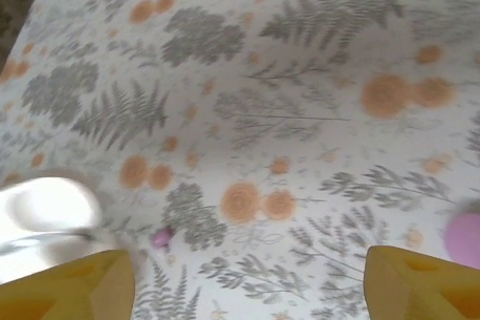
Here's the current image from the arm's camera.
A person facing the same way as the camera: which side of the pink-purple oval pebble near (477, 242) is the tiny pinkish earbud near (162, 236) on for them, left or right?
Left
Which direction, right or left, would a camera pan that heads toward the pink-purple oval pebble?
Right
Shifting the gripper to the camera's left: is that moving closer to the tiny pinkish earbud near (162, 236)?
Yes
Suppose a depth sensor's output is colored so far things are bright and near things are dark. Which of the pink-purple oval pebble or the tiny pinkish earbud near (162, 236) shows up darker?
The pink-purple oval pebble
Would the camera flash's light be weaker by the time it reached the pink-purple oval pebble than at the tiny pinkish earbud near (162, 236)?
No
